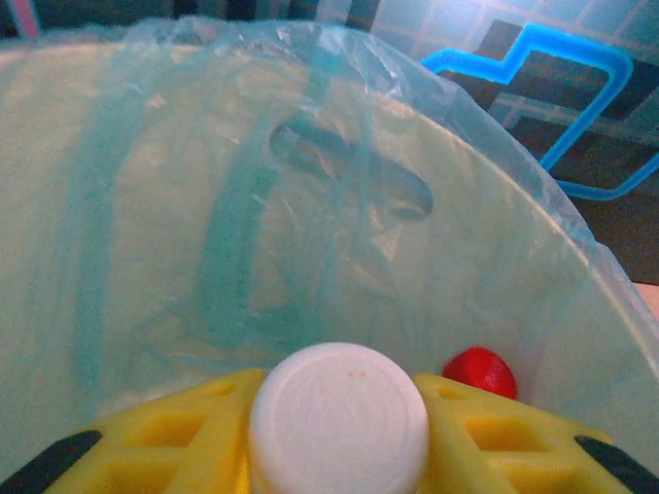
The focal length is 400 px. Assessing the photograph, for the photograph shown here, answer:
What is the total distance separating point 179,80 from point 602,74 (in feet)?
1.160

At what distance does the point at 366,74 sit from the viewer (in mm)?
165

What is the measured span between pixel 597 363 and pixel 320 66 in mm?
153

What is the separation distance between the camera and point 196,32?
15.7 centimetres

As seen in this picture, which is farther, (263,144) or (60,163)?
(263,144)

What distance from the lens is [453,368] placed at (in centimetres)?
19.5

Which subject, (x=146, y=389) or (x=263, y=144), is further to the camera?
(x=146, y=389)

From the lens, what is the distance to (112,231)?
0.638 feet

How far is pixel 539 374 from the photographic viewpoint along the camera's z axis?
0.160m

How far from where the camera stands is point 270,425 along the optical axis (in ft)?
0.220

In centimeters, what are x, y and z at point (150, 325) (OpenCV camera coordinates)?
(-12.4, 5.5, 27.7)

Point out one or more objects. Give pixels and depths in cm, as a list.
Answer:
- liner (155, 206): 20.1 cm
- white-capped bottle (340, 416): 6.9 cm
- red cap (480, 372): 18.1 cm

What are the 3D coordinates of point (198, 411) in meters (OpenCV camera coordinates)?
(-0.023, 0.029, 0.070)

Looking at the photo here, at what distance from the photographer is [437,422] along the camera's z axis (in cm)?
6.9

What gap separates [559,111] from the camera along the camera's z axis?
14.45 inches

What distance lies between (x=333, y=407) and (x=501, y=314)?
130 millimetres

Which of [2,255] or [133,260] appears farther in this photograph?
[133,260]

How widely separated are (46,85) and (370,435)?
150 millimetres
